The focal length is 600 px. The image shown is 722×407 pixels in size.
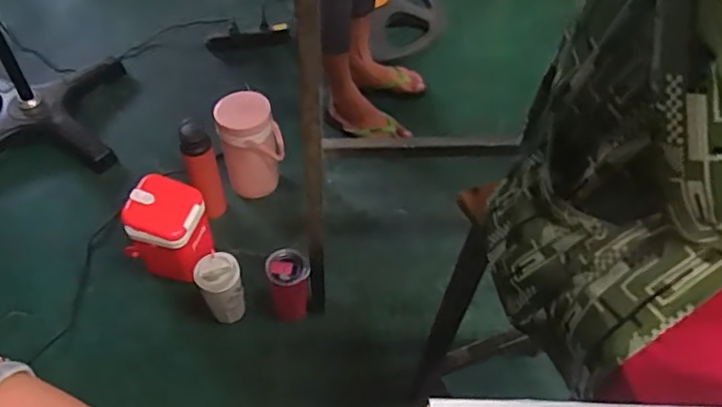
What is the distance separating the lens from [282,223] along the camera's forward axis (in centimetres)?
162.2

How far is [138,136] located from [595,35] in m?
1.56

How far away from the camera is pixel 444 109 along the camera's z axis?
2.27 metres

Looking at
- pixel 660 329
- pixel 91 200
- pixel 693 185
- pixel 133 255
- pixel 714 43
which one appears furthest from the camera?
pixel 91 200

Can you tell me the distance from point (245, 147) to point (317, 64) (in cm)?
69.0

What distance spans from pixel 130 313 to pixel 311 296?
1.513ft

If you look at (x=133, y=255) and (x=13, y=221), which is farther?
(x=13, y=221)

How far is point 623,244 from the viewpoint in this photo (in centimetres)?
57.3

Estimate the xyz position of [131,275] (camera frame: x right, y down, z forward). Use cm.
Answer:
(-58.4, 18.2, 144.9)

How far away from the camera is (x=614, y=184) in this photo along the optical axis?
58.6 centimetres

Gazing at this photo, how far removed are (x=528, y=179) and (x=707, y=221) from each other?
0.681ft

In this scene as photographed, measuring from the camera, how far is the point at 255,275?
141.6 centimetres

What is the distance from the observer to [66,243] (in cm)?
174.8

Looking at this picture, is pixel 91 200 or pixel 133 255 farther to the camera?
pixel 91 200

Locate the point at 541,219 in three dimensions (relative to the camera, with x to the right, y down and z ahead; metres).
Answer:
(0.175, 0.019, 0.636)

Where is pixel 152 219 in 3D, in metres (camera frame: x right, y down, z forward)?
(-0.475, 0.038, 1.317)

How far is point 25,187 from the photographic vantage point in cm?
171.3

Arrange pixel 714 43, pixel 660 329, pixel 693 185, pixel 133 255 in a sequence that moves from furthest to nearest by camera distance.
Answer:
pixel 133 255 → pixel 660 329 → pixel 693 185 → pixel 714 43

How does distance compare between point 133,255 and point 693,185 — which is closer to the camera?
point 693,185

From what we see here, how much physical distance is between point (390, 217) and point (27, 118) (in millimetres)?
1116

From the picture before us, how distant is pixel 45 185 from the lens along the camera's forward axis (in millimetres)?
1706

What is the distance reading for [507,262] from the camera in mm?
679

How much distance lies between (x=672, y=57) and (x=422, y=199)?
1.24m
